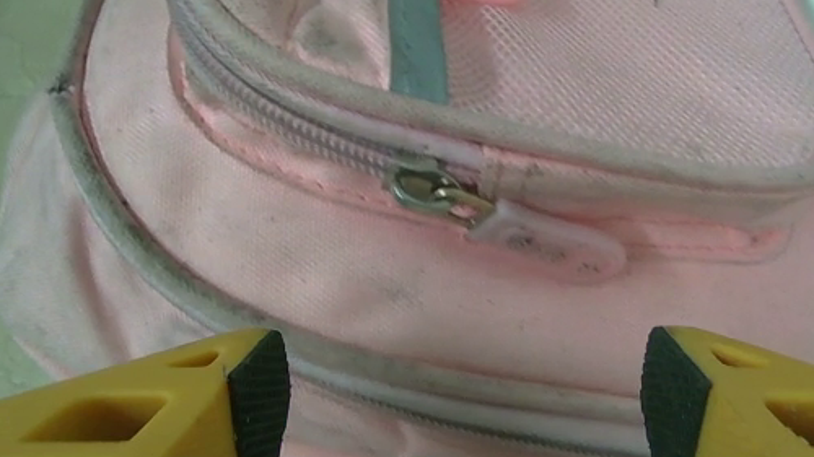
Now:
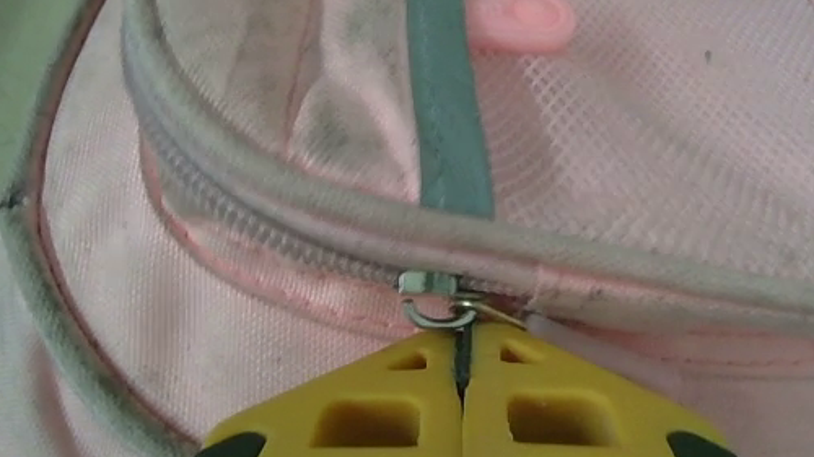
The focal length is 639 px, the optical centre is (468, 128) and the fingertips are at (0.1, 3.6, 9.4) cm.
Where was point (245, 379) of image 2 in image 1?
[244, 234]
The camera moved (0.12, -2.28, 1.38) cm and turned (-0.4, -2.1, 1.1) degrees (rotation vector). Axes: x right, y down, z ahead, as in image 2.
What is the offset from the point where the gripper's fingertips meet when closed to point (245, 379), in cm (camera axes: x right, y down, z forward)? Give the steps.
Match in image 1: (244, 234)
Lens distortion: small
Without the rotation = (244, 234) rotated by (0.4, 2.1, -1.1) degrees = (272, 232)
Parallax in y = 232 - 379 = -147 px
Pixels from centre = 232 - 128 = 104 px
Depth = (focal length * move down - pixels from centre * move ahead) / parallax = (639 * (-2.28) - 104 * 1.38) / (-147) = (-1456.92 - 143.52) / (-147) = -1600.44 / (-147) = 10.9 cm
Right of the camera = (x - centre x) * depth / focal length = (245 - 468) * 10.9 / 639 = -3.8 cm
Down from the camera = (y - centre y) * depth / focal length = (379 - 128) * 10.9 / 639 = 4.3 cm
Offset = (right, down, depth) - fingertips = (-3.8, 4.3, 10.9) - (0.1, 3.6, 9.4) = (-3.9, 0.7, 1.5) cm
Between the fingers? maybe
